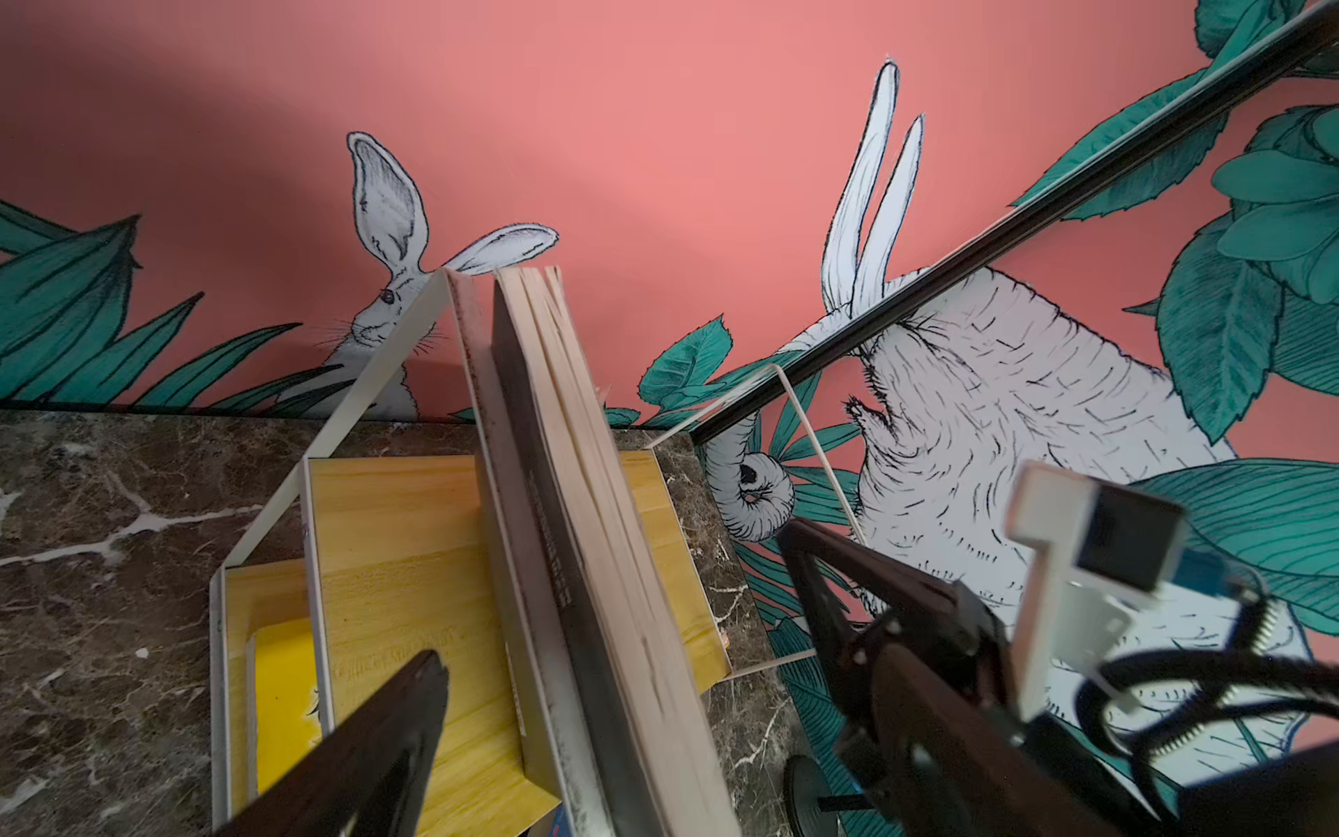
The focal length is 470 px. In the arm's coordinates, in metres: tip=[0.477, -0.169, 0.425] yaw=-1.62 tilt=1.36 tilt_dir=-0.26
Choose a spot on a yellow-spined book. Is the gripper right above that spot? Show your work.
Yellow-spined book: at (281, 652)
Going straight down, the gripper lands at: (633, 681)
Gap right in the image ≈ -0.025 m
Gap up in the image ≈ 0.089 m
Image right, in the arm's axes = (cos(yaw), sin(yaw)) = (cos(-1.62), sin(-1.62)) = (-0.049, -0.999)
Image up, in the arm's axes = (-sin(yaw), cos(yaw)) = (0.999, -0.049)
Move = gap right × image right + gap up × image up = -0.025 × (-0.049, -0.999) + 0.089 × (0.999, -0.049) = (0.090, 0.021) m
Target = tip + move = (0.477, -0.169) + (0.090, 0.021) = (0.567, -0.148) m
Length of the move = √(0.090² + 0.021²) = 0.092 m
Lined up (within 0.02 m)? 0.092 ≥ 0.02, so no
